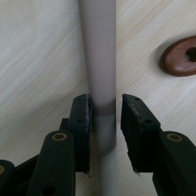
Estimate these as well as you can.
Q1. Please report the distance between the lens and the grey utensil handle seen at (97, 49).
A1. roughly 84 mm

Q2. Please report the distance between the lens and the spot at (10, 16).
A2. roughly 110 mm

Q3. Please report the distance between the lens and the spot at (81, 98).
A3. roughly 93 mm

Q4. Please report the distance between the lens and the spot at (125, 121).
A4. roughly 92 mm

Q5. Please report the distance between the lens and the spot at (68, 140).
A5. roughly 68 mm

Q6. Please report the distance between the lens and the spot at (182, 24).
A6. roughly 122 mm

